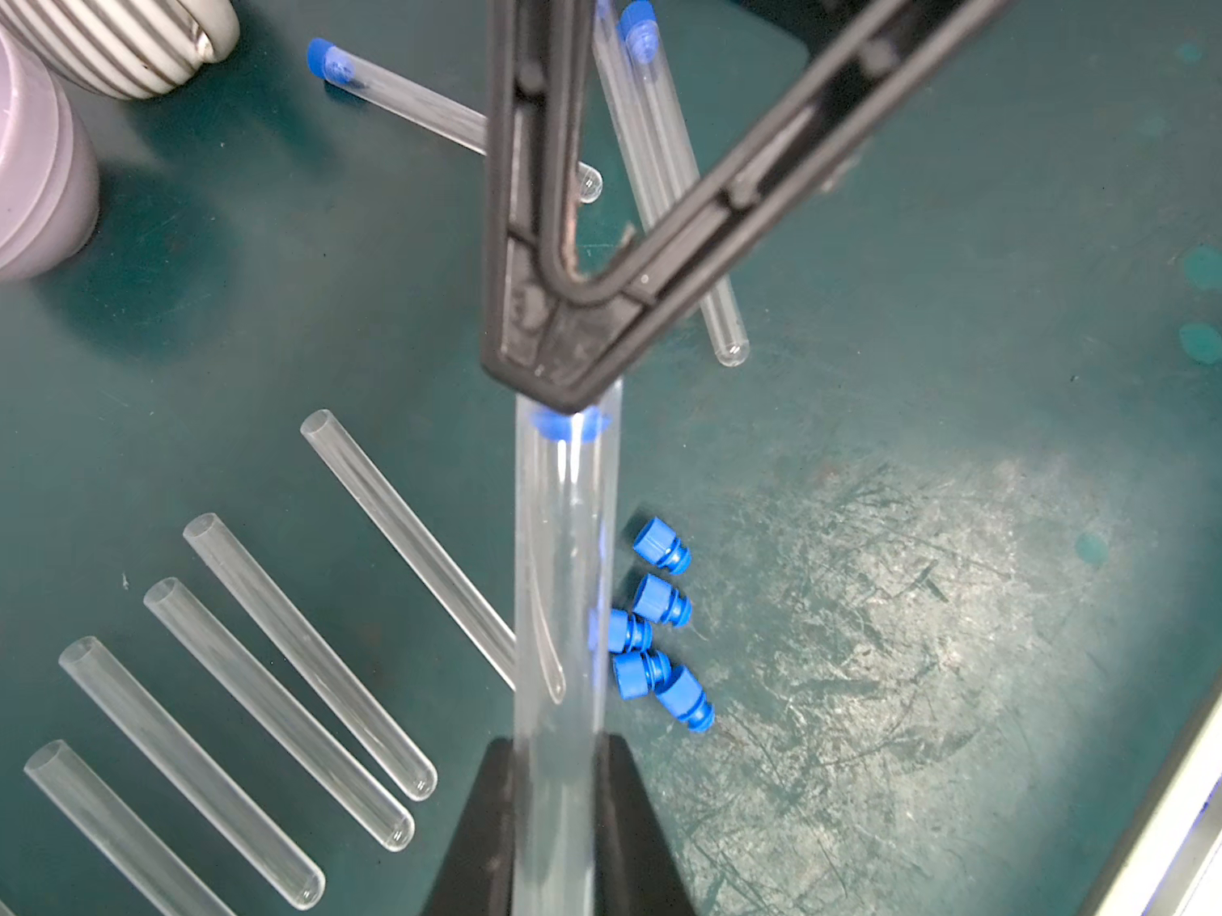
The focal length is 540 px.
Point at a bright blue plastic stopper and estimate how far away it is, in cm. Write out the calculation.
Pixel: (684, 698)
Opposite edges: (669, 682), (712, 724)
Size in pixels = sqrt((712 - 669)^2 + (724 - 682)^2) = 60 px
Physical size ≈ 2.3 cm
Depth = focal length * physical size / size in pixels = 540 * 2.3 / 60 = 20.7 cm
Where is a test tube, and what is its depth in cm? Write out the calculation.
Pixel: (90, 664)
Opposite edges: (71, 645), (318, 901)
Size in pixels = sqrt((318 - 71)^2 + (901 - 645)^2) = 356 px
Physical size ≈ 15.5 cm
Depth = focal length * physical size / size in pixels = 540 * 15.5 / 356 = 23.5 cm
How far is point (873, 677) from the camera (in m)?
0.21
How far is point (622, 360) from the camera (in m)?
0.06
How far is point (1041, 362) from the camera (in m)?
0.21
